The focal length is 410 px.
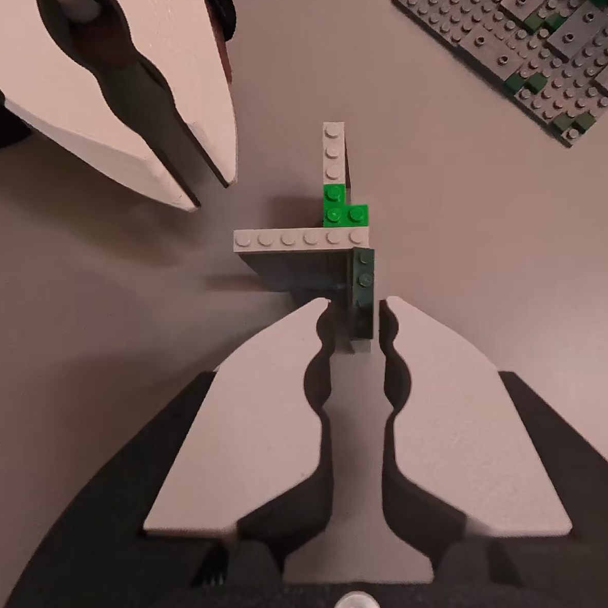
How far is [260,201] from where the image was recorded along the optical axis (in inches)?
8.93

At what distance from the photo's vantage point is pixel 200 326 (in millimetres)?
219

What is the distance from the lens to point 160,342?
22.0 centimetres

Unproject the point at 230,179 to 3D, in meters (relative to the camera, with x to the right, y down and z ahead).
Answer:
(-0.023, -0.041, 0.146)

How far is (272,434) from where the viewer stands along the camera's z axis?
79 mm

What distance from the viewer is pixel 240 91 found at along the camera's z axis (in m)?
0.241

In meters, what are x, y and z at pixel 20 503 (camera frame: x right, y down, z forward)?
(-0.136, 0.098, 0.215)

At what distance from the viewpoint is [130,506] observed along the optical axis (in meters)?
0.069

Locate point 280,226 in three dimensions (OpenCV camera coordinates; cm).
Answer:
(-1.0, -3.9, 22.2)

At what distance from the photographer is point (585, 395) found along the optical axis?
0.589ft

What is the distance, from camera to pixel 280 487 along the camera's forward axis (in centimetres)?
6.8

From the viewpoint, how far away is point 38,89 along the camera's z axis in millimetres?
135
